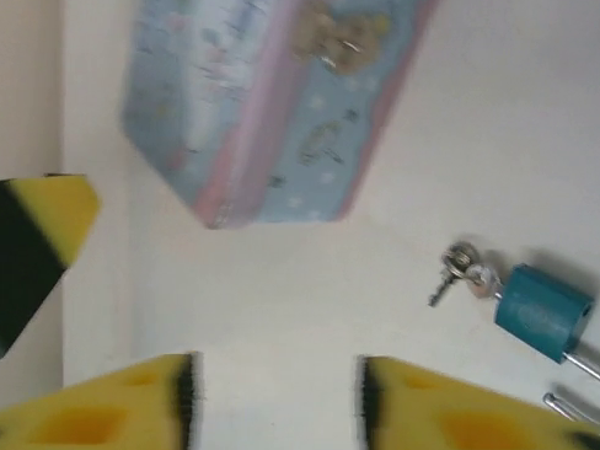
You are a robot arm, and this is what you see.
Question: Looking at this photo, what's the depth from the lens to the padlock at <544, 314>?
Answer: about 6.3 in

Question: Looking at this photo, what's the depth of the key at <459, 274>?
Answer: about 7.7 in

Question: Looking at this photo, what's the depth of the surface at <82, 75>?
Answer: about 22.4 in

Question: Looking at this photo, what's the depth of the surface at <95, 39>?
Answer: about 21.1 in

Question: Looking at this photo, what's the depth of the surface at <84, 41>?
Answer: about 22.4 in

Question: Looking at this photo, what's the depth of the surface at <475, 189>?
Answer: about 7.4 in

